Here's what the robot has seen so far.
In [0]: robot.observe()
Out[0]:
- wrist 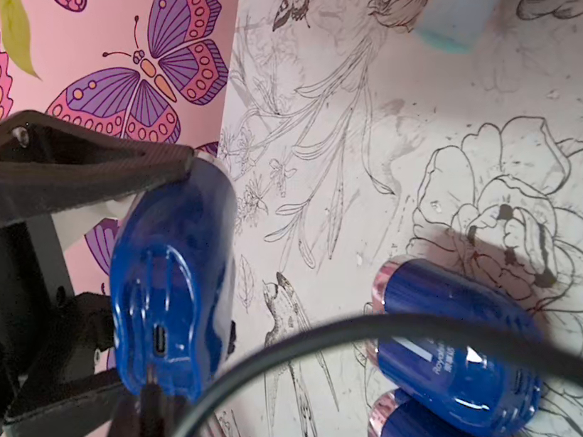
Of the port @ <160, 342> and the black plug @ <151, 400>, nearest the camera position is the black plug.
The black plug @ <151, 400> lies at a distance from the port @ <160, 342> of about 3cm.
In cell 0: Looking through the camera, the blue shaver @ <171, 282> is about 12cm away.
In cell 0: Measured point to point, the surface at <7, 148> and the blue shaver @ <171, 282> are 7cm apart.
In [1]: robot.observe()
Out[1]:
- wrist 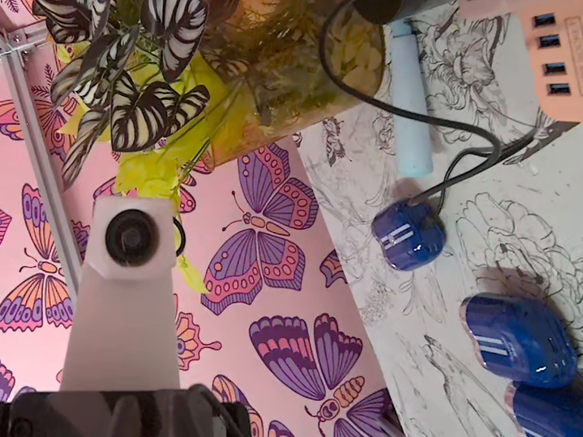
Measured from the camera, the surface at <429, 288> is 54cm away.
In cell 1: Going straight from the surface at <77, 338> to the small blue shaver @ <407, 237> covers 34cm.
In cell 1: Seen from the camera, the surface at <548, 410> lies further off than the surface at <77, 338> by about 21cm.
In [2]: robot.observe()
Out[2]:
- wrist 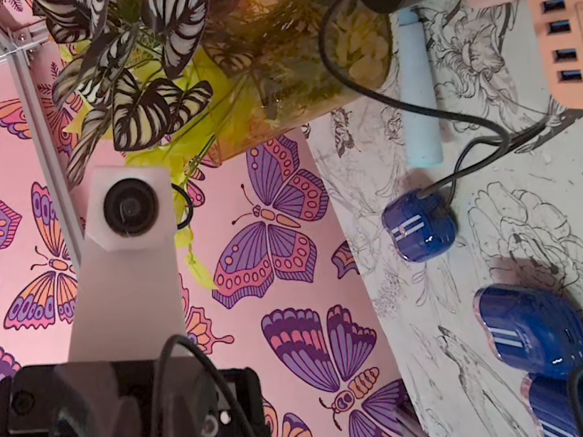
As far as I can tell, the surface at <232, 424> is 20cm from the camera.
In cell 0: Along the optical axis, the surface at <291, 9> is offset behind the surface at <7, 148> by 27cm.
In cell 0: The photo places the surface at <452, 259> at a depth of 27cm.
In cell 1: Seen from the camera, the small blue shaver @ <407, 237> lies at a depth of 47cm.
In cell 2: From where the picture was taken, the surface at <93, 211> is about 18cm away.
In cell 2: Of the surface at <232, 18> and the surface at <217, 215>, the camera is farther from the surface at <217, 215>.
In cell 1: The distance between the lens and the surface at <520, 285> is 41cm.
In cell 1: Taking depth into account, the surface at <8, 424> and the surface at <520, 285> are 36cm apart.
